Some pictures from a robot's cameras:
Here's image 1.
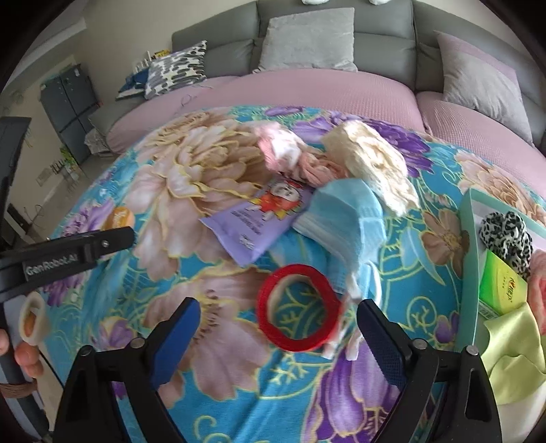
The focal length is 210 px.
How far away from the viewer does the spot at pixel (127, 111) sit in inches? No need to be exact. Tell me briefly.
Roughly 35in.
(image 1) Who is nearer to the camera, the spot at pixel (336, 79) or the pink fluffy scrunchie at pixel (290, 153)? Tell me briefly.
It looks like the pink fluffy scrunchie at pixel (290, 153) is nearer.
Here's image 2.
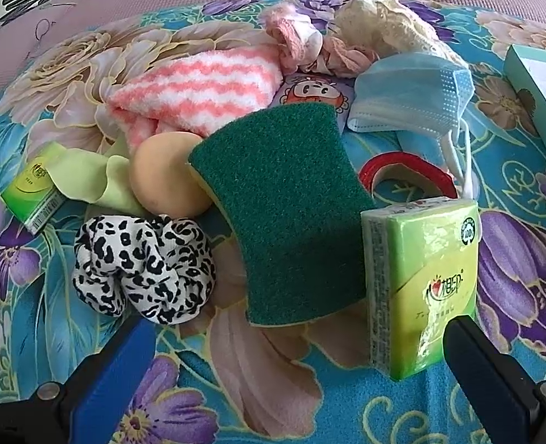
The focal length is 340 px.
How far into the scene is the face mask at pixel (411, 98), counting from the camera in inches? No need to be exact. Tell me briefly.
It's 7in away.
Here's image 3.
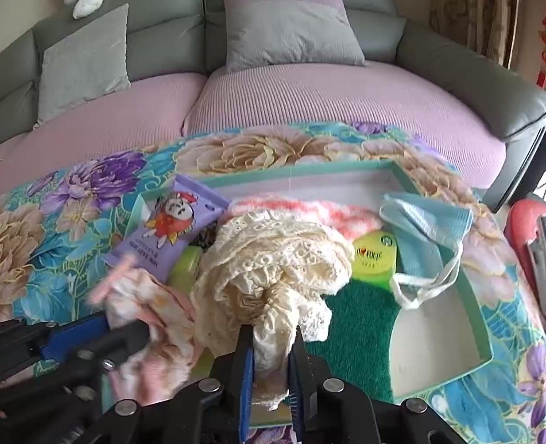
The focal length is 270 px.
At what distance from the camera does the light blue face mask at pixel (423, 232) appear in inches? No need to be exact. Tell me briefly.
8in, roughly.
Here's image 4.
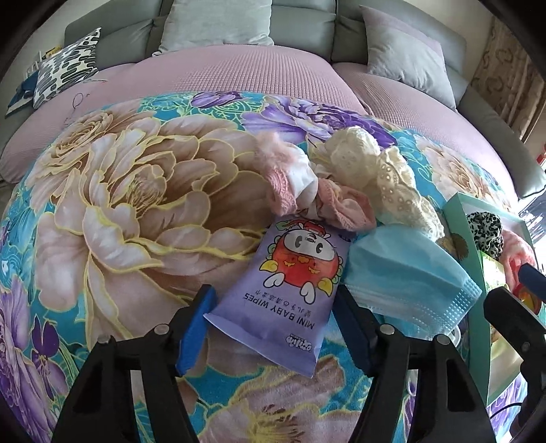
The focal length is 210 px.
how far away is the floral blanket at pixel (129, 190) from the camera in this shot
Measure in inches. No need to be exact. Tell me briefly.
6in or so.
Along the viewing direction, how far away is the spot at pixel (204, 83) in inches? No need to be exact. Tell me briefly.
11in from the camera.
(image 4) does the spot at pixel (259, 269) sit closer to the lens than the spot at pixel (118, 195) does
yes
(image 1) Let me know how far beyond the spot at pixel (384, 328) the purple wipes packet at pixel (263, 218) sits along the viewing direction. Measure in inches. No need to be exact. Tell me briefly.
About 3in further away.
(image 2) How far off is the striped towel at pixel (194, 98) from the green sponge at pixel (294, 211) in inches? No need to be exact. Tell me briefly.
It's about 4in.
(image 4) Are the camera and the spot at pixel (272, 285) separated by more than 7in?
no
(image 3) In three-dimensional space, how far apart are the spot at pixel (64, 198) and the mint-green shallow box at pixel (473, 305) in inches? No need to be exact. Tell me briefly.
Just about 21in.
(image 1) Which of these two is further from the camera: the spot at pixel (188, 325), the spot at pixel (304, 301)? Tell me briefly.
The spot at pixel (304, 301).
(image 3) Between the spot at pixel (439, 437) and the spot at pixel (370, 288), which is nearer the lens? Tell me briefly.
The spot at pixel (439, 437), it seems.
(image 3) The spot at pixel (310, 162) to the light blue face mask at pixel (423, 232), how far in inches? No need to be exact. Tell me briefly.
They're about 7in apart.
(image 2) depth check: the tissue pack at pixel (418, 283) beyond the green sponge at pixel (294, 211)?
no
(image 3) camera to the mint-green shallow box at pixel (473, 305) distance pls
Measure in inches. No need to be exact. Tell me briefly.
It's about 7in away.
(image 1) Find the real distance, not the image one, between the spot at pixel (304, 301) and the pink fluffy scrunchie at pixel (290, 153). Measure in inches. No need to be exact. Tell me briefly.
Just about 5in.
